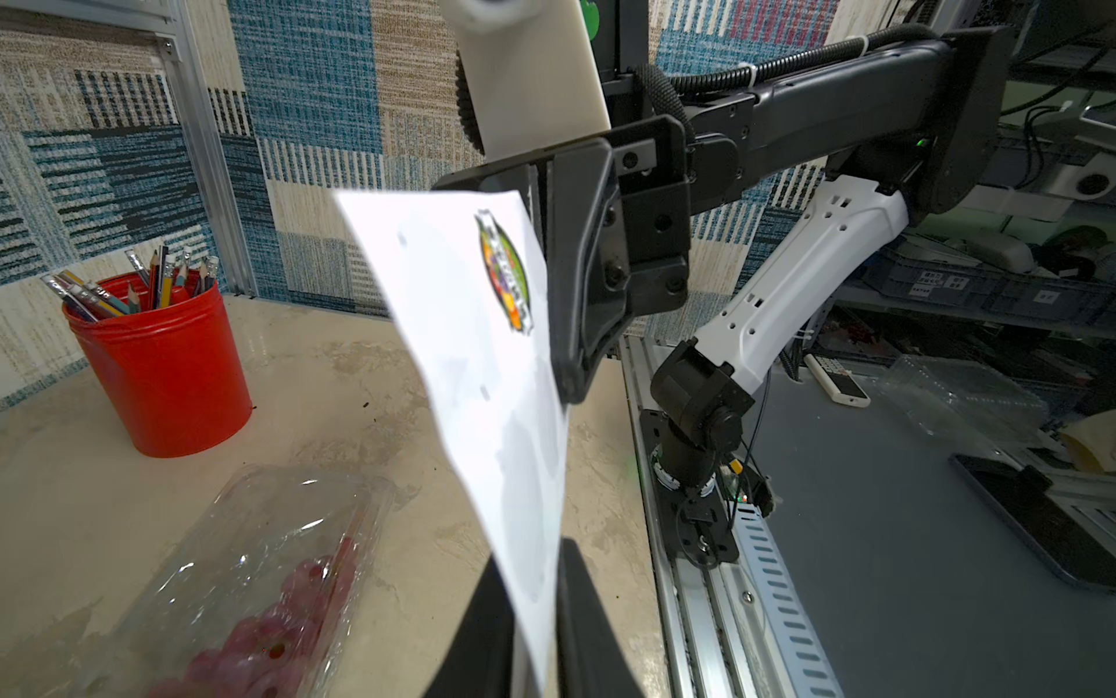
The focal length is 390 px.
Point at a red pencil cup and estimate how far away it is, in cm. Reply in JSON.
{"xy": [164, 362], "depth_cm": 36.1}
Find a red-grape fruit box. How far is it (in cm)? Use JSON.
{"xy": [238, 568], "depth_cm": 32.3}
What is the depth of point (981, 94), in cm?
26.8
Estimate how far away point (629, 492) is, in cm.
43.2
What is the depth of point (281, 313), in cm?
66.8
